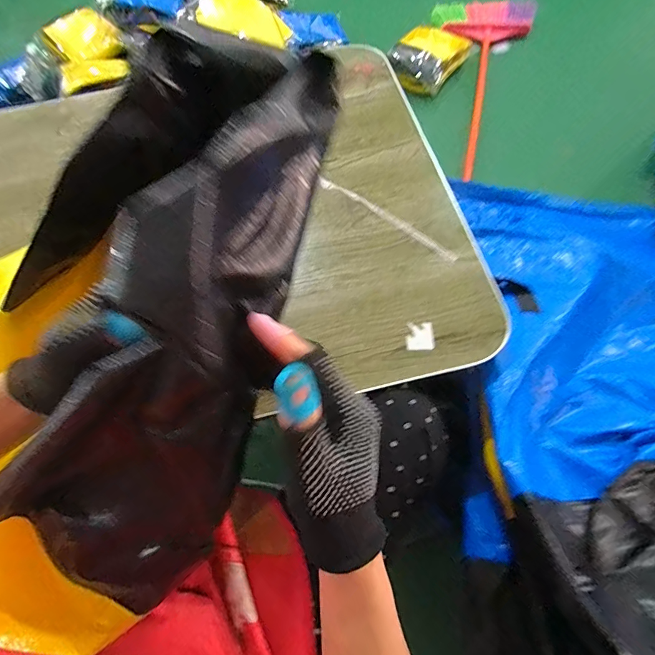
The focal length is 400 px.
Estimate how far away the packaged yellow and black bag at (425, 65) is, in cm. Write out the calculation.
Edges: (454, 34), (405, 90)
True size ≈ 23.7 cm
Apparent size = √((454 - 405)² + (90 - 34)²) = 74 px
Depth = focal length × true size / apparent size = 400 × 23.7 / 74 = 128.1 cm
